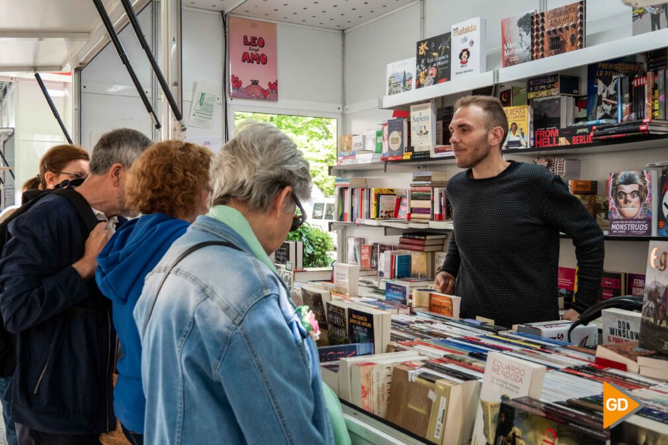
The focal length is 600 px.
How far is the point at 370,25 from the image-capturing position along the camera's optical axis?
6801 millimetres

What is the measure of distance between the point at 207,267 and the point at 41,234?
107 cm

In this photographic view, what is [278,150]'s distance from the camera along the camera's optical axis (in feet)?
4.18

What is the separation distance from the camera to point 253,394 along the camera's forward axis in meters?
1.04

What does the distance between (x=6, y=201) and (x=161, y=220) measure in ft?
27.5

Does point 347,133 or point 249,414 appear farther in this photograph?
point 347,133

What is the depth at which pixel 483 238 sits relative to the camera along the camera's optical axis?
2.79 meters

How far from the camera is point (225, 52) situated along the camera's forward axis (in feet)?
21.9

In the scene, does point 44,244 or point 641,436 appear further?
point 44,244

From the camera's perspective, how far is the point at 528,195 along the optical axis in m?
2.70

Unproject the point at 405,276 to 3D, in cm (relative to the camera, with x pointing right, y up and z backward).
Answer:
(66, -50, -547)

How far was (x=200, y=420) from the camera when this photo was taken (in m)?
1.07

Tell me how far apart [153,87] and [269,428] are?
19.5 feet

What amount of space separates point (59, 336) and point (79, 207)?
16.7 inches

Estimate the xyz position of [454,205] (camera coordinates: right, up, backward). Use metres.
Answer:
(0.61, 0.09, -3.03)

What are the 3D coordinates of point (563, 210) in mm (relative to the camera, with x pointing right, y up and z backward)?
(1024, 53, -2672)

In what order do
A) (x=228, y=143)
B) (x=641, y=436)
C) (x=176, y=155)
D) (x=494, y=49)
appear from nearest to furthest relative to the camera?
(x=641, y=436), (x=228, y=143), (x=176, y=155), (x=494, y=49)

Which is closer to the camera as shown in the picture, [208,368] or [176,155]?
[208,368]

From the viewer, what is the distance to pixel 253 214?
127cm

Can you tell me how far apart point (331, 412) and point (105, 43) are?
12.2 ft

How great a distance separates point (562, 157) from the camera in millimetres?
4324

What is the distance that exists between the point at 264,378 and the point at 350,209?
5110 mm

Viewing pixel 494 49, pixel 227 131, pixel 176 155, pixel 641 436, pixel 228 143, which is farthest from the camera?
pixel 227 131
